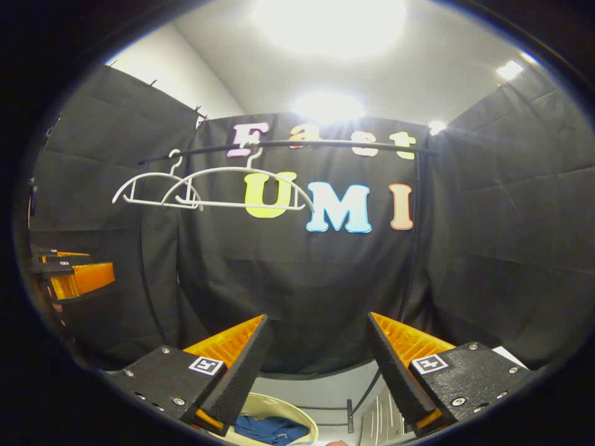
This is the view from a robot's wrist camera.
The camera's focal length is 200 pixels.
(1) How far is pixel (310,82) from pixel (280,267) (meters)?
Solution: Approx. 2.659 m.
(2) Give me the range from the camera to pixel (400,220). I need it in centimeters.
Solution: Approx. 96.3 cm.
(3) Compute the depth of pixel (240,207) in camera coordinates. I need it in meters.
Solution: Approx. 1.115 m.
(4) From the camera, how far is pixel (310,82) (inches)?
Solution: Approx. 81.3 in.
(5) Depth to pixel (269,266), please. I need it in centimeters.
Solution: Approx. 100.8 cm.
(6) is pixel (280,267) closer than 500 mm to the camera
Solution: No.
